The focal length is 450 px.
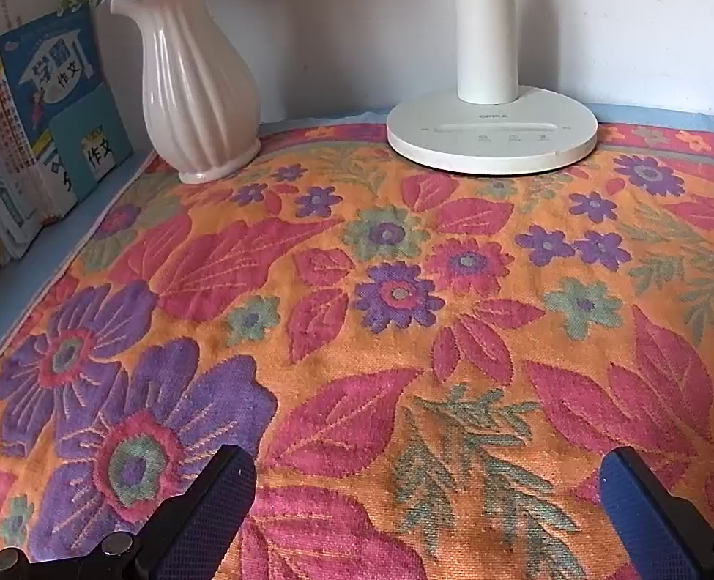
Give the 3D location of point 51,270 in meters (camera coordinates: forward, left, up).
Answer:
(0.309, 0.253, 0.021)

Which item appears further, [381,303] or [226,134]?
[226,134]

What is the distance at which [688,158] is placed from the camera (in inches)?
9.98

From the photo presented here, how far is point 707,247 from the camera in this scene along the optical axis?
0.182 meters

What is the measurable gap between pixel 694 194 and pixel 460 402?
0.214 metres

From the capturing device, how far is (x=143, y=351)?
0.195 m

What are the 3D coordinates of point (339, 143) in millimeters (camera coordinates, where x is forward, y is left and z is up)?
(331, 15, 112)

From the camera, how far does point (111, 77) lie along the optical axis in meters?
0.436

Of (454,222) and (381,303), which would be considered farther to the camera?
(454,222)

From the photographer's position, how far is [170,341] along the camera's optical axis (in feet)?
0.647

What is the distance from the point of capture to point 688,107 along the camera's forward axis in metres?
0.348

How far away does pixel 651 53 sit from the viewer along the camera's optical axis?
0.326 metres

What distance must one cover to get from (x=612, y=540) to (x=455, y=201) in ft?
0.636

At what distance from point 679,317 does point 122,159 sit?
22.29 inches

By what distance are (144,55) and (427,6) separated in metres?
0.247

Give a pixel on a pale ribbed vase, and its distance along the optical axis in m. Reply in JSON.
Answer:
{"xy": [194, 84], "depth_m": 0.287}

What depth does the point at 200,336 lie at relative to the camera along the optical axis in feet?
0.648

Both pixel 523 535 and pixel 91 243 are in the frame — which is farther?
pixel 91 243
